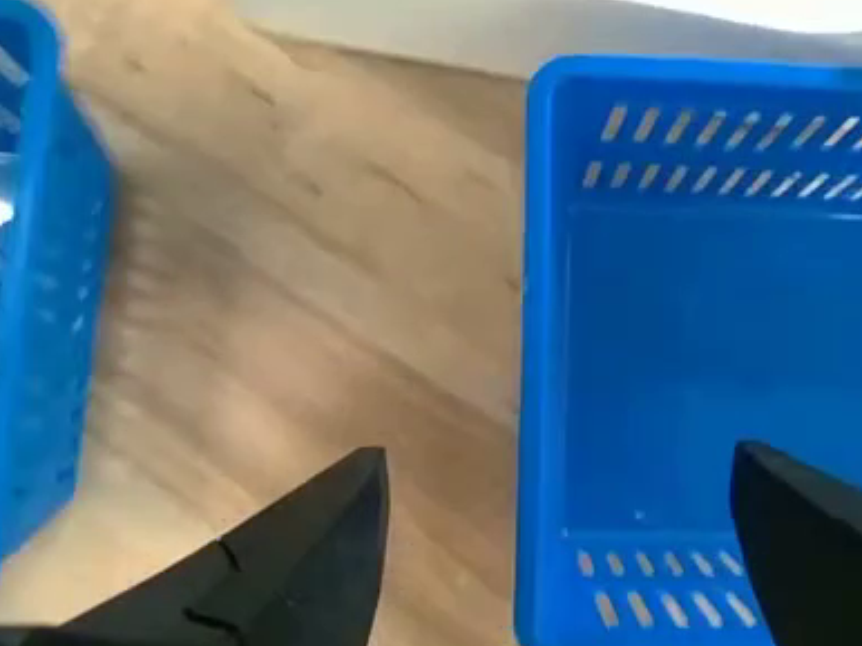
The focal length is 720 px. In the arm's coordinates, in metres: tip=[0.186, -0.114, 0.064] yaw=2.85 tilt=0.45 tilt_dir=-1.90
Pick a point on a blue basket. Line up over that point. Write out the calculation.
Blue basket: at (843, 349)
Spot straight below the gripper: (531, 447)
Offset right in the image ≈ 0.087 m
Offset up in the image ≈ 0.027 m
Image right, in the arm's axes = (cos(yaw), sin(yaw)) = (cos(2.85), sin(2.85)) = (-0.958, 0.287)
Image up, in the arm's axes = (-sin(yaw), cos(yaw)) = (-0.287, -0.958)
Move = offset right × image right + offset up × image up = 0.087 × (-0.958, 0.287) + 0.027 × (-0.287, -0.958) = (-0.091, -0.001) m
New position = tip + move = (0.186, -0.114) + (-0.091, -0.001) = (0.095, -0.115) m
Distance to move = √((-0.091)² + (-0.001)²) = 0.091 m
Already lined up (within 0.02 m)? 0.091 ≥ 0.02, so no
